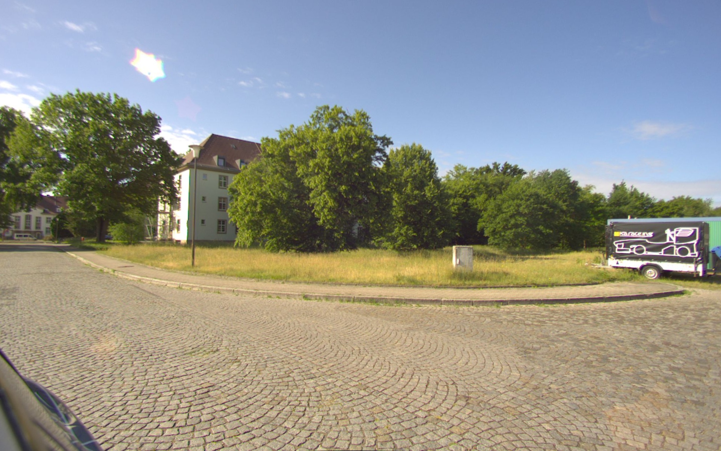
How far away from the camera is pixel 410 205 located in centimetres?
4006

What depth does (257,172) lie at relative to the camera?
91.7 feet

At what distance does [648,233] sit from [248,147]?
65935 millimetres

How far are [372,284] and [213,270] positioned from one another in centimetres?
710

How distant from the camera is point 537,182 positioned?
60438mm

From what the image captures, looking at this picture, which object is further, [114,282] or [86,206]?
[86,206]

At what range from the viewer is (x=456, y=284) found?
11.5m

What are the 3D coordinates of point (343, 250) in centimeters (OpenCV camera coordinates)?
(-93, 211, 3053)

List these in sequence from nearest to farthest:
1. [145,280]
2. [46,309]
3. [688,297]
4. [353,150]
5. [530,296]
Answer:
[46,309] < [530,296] < [688,297] < [145,280] < [353,150]

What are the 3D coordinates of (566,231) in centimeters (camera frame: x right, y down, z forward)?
(3033, 100, 5358)

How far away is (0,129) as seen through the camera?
231ft

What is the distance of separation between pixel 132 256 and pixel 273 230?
33.9 ft

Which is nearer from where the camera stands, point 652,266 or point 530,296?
point 530,296

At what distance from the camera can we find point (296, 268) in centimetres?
1355

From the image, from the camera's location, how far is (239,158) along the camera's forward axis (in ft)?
216

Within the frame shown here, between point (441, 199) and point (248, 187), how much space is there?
21.7 meters

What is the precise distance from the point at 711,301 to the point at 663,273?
15.9ft

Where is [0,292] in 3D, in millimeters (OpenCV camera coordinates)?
(-9603, 1806, 10154)

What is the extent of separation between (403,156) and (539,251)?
71.8 ft

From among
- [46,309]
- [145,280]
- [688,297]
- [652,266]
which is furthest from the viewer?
[652,266]

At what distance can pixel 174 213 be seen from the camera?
61264 mm

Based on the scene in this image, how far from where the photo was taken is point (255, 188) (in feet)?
95.8
